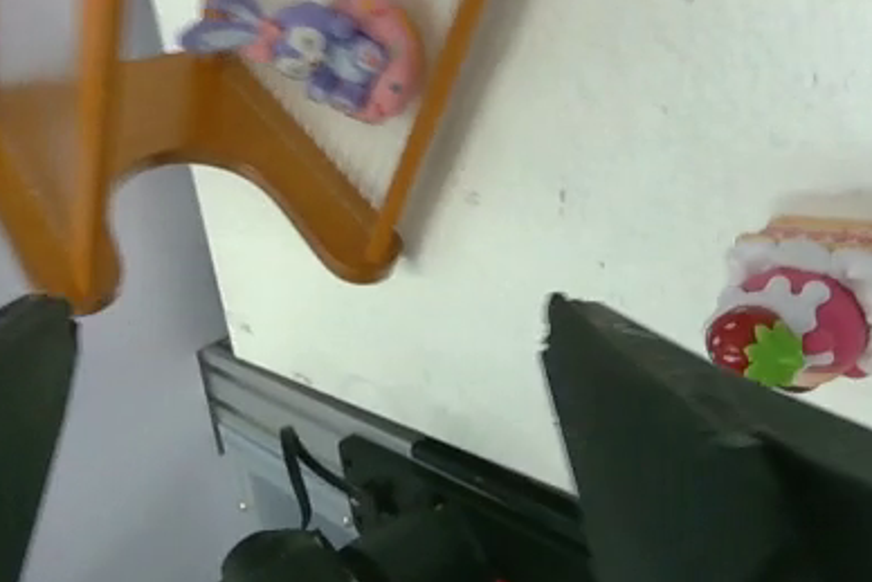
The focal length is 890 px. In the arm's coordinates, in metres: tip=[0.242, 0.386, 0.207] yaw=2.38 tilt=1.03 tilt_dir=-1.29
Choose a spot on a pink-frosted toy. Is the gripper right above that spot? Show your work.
Pink-frosted toy: at (353, 48)
Spot straight below the gripper: (858, 78)
Error right in the picture ≈ -0.189 m
Error up in the picture ≈ -0.031 m, ignoring height (the point only appears above the landing spot because of the viewpoint)
Picture right, in the arm's axes = (cos(yaw), sin(yaw)) = (cos(2.38), sin(2.38)) = (-0.724, 0.690)
Picture up, in the arm's axes = (-sin(yaw), cos(yaw)) = (-0.690, -0.724)
Move = error right × picture right + error up × picture up = -0.189 × (-0.724, 0.690) + (-0.031) × (-0.690, -0.724) = (0.158, -0.108) m
New position = tip + move = (0.242, 0.386) + (0.158, -0.108) = (0.400, 0.278) m
Length of the move = √(0.158² + (-0.108)²) = 0.191 m
Lined up (within 0.02 m)? 0.191 ≥ 0.02, so no
